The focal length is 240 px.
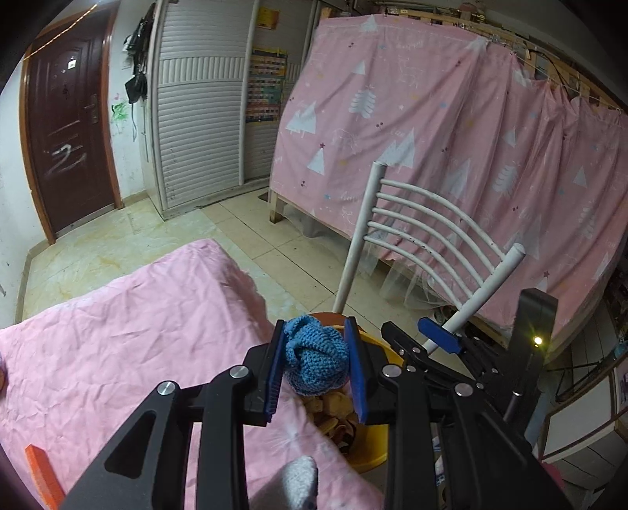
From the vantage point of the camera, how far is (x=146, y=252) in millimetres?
1333

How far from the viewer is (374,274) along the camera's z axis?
1.46 meters

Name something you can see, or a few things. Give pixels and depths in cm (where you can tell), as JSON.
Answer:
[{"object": "pink curtain", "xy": [451, 165], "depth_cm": 93.4}, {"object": "blue knitted ball", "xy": [318, 362], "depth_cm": 9.4}, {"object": "yellow bin", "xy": [369, 456]}]

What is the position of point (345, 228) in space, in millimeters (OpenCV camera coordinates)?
(171, -217, 1322)

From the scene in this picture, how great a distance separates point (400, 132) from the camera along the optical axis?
98.2 centimetres

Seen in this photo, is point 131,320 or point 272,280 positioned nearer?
point 131,320

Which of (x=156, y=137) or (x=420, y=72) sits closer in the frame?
(x=420, y=72)

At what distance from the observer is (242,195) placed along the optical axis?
2.01 meters

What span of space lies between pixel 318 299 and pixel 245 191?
1.33 meters

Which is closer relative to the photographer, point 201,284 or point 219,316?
point 219,316

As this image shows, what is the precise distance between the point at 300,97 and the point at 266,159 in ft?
3.15

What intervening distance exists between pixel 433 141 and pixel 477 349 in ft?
3.35

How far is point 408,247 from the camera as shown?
1.11 m

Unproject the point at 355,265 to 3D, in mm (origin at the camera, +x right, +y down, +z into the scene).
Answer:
(101, -5, 610)

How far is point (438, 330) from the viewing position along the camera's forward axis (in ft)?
0.74

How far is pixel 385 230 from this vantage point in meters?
0.52

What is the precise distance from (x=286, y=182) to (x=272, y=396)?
4.991 ft

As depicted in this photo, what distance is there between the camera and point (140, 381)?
169mm
